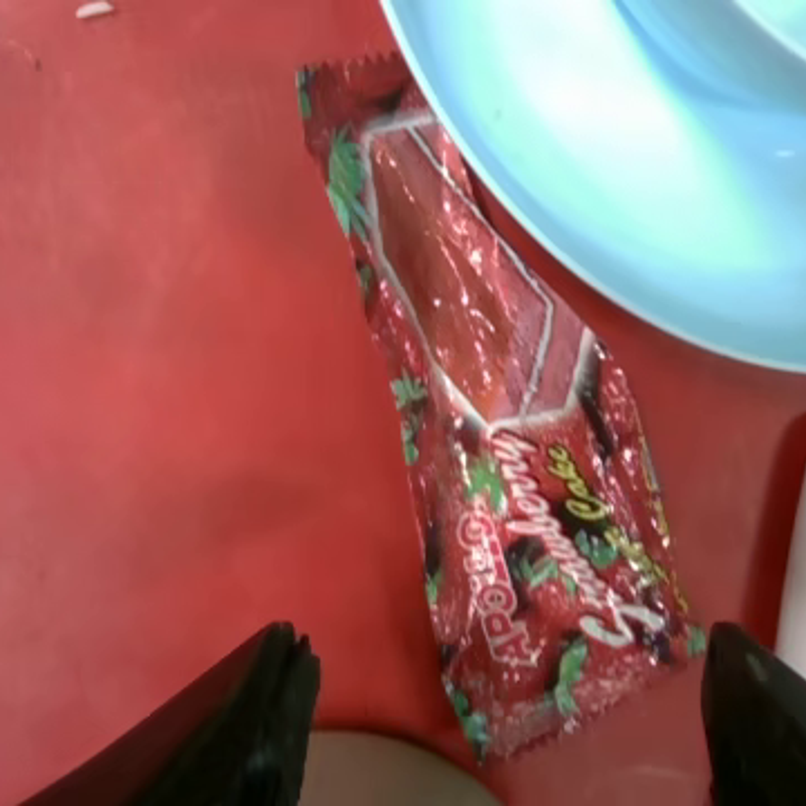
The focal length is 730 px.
Q: Determine if the end effector, advanced 50 mm along its pointing direction, would still be short of the light-blue plate at 733,213. Write 1 for yes and 0 for no.
A: 1
Q: Relative to my fingertips, how far to the side is the red snack wrapper at 509,482, in mm? A rough figure will do. Digits only. Positive means right.
A: 1
Q: Which way to the light-blue plate at 733,213 from the tool tip, left or right?
A: right
Q: How far to go forward till I'm level with the red snack wrapper at 509,482, in mm? A rough figure will do. Digits only.
A: 51
